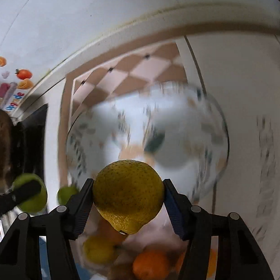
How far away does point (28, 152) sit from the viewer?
332 millimetres

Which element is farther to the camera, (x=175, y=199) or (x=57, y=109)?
(x=57, y=109)

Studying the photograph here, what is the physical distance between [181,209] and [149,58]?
23.4cm

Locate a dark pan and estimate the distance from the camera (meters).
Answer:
(9, 150), 0.246 meters

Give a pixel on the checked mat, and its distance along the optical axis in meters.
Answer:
(129, 69), 0.233 meters

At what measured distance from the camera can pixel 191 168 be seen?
164 millimetres

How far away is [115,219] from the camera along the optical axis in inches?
3.31

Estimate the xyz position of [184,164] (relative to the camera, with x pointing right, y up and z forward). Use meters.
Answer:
(0.056, -0.031, 0.169)

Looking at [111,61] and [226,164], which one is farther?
[111,61]

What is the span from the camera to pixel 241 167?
143 millimetres

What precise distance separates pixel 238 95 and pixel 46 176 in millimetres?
455

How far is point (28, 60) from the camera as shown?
8.81 inches

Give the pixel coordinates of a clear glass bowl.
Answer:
(218, 132)

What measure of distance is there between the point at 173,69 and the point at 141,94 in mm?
69

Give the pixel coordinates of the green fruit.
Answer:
[35, 204]

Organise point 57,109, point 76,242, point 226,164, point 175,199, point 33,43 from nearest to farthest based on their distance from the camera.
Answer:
point 175,199
point 226,164
point 33,43
point 76,242
point 57,109

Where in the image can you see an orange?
[150,264]

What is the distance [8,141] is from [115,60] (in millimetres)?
340

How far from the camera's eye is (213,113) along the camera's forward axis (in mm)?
156

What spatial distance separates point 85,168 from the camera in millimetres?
231

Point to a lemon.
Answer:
(100, 249)

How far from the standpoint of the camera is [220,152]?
14.9cm

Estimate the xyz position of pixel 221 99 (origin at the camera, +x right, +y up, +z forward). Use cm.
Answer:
(11.3, 5.6, 16.4)
